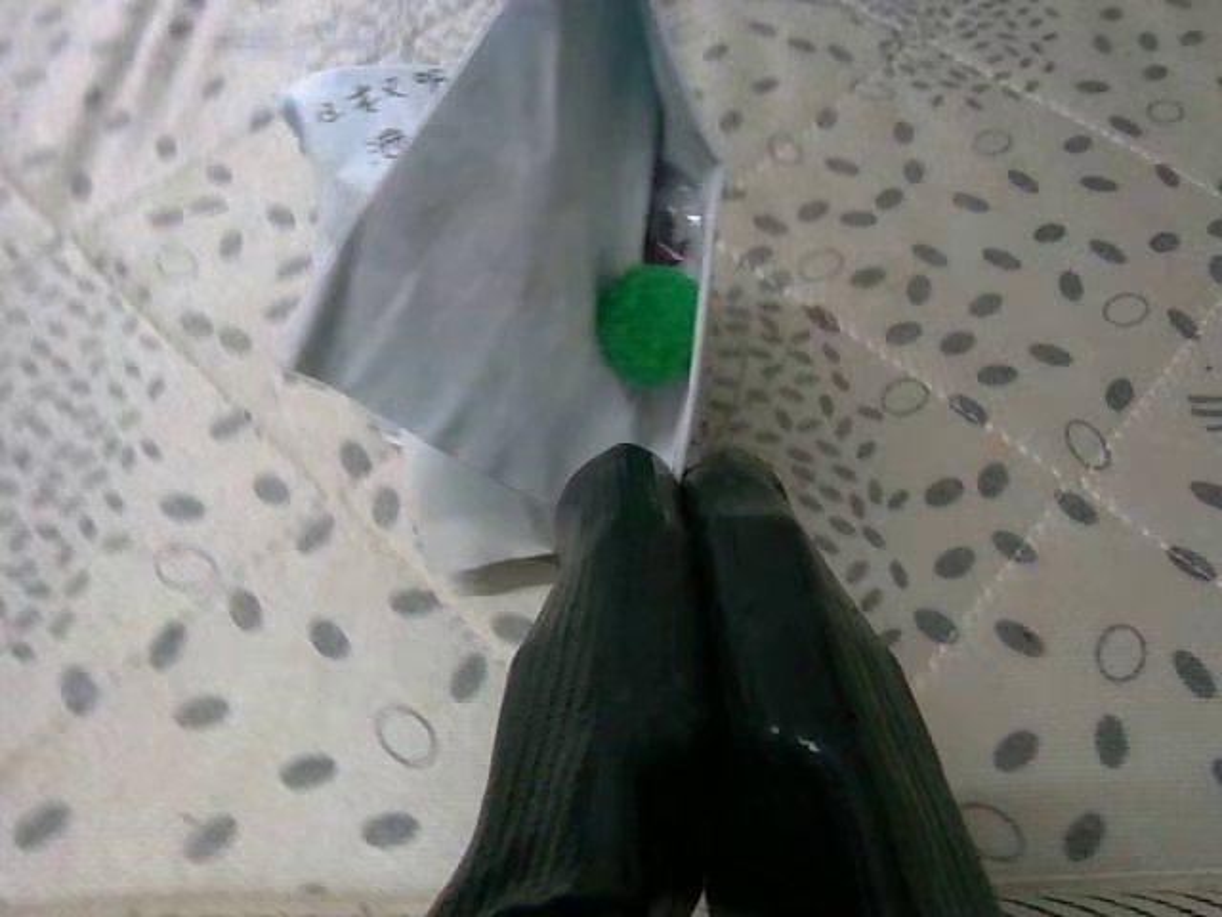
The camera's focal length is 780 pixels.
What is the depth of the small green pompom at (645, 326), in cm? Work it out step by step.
Actual size ~ 2.0 cm
Endpoints: (641, 386), (651, 266)
Size in pixels = sqrt((651 - 641)**2 + (386 - 266)**2) = 120 px
Depth = focal length * actual size / size in pixels = 780 * 2.0 / 120 = 13.0 cm
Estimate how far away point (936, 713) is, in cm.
13.5
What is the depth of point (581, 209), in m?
0.113
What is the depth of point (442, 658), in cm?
13.9
